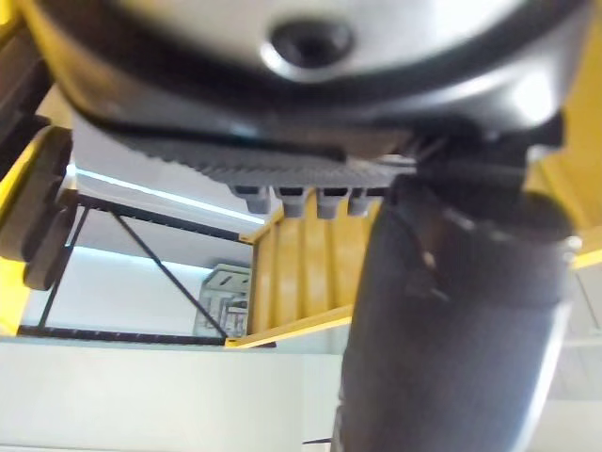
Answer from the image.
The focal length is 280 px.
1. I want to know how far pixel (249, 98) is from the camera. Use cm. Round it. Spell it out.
four centimetres
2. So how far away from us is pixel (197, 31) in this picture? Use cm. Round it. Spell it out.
four centimetres
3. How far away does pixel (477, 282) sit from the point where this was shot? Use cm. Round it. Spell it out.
five centimetres
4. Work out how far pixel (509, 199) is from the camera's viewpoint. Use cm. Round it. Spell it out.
five centimetres
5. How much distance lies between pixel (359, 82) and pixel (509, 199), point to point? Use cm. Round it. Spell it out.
three centimetres
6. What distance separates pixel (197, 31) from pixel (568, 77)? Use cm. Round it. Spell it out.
six centimetres
